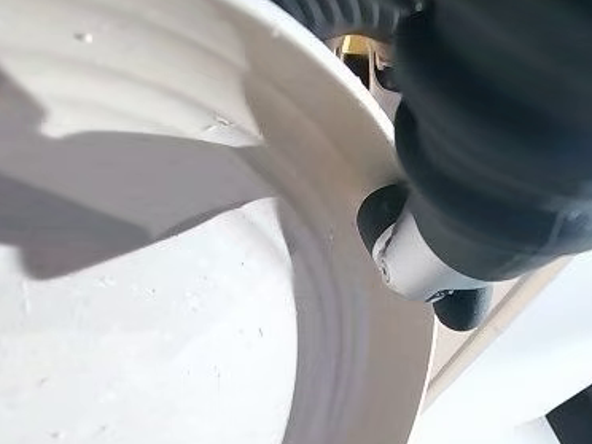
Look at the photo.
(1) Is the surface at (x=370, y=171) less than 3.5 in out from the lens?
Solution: no
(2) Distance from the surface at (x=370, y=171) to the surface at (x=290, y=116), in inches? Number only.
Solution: 0.9
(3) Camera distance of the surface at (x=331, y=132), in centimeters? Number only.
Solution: 11.8
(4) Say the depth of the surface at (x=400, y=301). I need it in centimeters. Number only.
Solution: 15.7
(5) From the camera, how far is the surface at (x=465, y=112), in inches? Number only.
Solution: 2.4
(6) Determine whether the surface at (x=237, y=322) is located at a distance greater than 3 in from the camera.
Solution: yes
